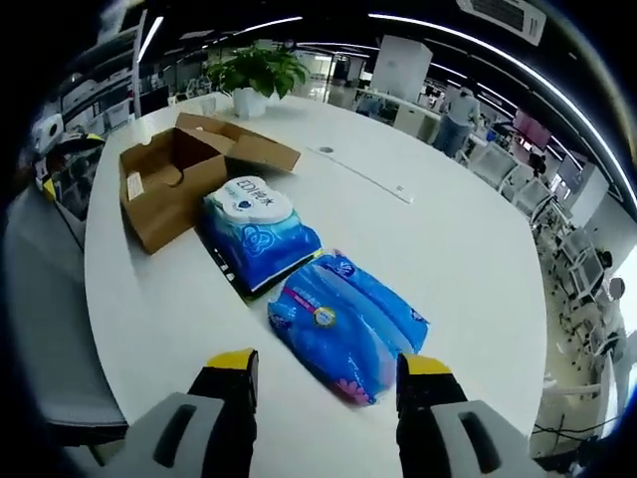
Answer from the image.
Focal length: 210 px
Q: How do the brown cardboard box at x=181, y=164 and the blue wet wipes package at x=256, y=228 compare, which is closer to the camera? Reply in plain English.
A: Of the brown cardboard box at x=181, y=164 and the blue wet wipes package at x=256, y=228, nearest the camera position is the blue wet wipes package.
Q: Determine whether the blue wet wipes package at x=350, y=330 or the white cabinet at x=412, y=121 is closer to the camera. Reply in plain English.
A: Of the white cabinet at x=412, y=121 and the blue wet wipes package at x=350, y=330, the one nearer the lens is the blue wet wipes package.
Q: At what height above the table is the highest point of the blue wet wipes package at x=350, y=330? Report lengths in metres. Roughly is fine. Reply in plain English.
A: Measured up from the table, the highest point of the blue wet wipes package at x=350, y=330 is at 0.06 m.
